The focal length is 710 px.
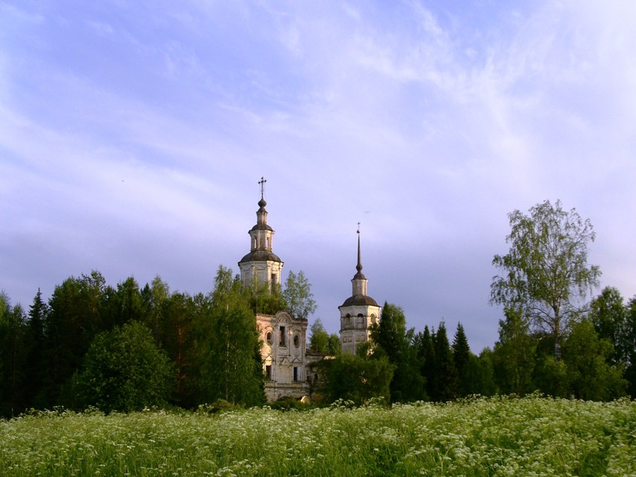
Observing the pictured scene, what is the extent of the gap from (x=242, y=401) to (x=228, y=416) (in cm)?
2615

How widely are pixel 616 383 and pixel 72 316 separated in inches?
1471

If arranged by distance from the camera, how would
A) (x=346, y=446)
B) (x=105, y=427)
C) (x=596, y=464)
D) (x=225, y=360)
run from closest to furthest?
(x=596, y=464), (x=346, y=446), (x=105, y=427), (x=225, y=360)

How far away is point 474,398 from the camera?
2109 cm

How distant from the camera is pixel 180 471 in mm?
12547

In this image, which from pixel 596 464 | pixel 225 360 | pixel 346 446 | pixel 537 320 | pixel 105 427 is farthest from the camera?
pixel 225 360

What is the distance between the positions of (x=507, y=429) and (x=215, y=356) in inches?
1269

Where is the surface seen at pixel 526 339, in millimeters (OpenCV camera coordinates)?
(10659, 5148, 36250)

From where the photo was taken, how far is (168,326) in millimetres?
51969

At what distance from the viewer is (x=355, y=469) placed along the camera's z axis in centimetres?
1215

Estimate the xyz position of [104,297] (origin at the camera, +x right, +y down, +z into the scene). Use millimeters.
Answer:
(-16786, 4674, 55688)

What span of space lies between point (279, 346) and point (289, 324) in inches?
93.9

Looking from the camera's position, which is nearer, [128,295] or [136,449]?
[136,449]

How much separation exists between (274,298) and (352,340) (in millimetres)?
11805

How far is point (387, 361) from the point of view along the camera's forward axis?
154 ft

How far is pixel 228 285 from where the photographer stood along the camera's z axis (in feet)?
207

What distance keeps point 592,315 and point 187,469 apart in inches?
1131

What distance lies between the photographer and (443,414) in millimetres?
14625

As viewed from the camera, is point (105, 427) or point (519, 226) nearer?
point (105, 427)

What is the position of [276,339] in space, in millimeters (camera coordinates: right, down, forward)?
(-3697, 8960, 63094)

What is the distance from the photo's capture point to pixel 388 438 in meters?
13.0

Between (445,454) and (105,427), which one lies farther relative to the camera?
(105,427)

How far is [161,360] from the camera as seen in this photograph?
135 feet
